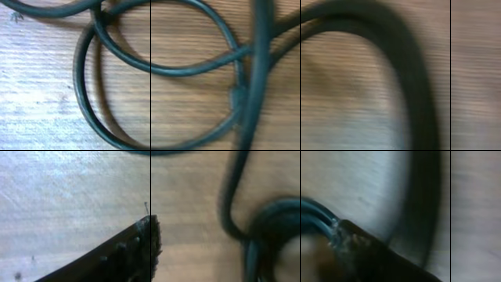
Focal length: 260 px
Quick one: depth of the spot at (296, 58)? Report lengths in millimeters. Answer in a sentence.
I'd estimate 170 millimeters.
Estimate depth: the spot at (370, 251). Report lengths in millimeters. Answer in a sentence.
The depth is 72 millimeters.
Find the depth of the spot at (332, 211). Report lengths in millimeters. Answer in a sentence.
It's 173 millimeters away.
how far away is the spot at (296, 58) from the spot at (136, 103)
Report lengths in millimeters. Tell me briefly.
Estimated: 107 millimeters.
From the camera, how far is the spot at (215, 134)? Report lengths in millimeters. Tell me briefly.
162 millimeters.
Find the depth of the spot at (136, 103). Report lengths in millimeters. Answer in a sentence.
It's roughly 155 millimeters from the lens.
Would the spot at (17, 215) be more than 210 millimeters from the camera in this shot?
No.
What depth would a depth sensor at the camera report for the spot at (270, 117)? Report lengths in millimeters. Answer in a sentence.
It's roughly 167 millimeters from the lens.
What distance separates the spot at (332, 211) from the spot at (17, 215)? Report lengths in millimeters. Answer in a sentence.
I get 191 millimeters.
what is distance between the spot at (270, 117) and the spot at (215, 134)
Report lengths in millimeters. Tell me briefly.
approx 37 millimeters
